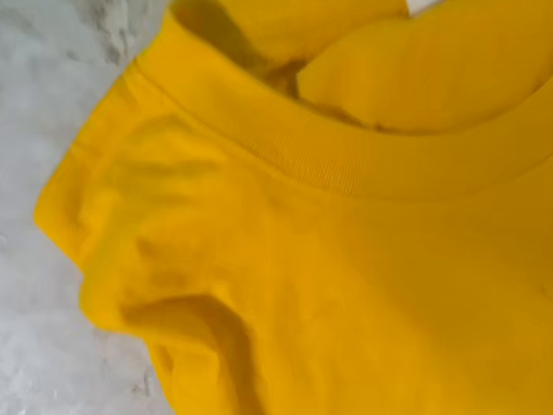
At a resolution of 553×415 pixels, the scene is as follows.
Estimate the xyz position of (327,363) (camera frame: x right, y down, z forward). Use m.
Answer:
(0.018, 0.049, 0.178)

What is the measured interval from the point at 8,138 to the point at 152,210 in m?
0.059

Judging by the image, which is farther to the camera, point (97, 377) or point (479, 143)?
point (97, 377)

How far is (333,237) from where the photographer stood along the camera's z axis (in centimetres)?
17.1

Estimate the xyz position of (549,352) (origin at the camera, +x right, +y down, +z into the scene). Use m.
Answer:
(0.100, 0.049, 0.184)

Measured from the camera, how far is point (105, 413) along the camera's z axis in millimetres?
193

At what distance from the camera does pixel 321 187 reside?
0.167 metres

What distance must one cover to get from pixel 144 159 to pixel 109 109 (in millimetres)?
21

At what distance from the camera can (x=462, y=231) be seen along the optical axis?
175mm

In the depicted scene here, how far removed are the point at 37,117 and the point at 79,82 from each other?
1.7cm

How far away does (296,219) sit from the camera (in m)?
0.167

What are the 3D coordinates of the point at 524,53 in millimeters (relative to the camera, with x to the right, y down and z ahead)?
(84, -49, 169)

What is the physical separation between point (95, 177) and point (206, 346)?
0.062 m

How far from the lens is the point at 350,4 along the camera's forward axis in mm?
174

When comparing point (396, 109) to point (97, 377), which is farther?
point (97, 377)

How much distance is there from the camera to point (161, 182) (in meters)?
0.160

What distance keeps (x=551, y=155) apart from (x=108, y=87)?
0.152 meters

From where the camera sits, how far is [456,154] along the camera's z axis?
0.560 ft

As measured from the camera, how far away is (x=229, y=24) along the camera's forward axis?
6.78 inches

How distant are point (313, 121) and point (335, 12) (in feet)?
0.126
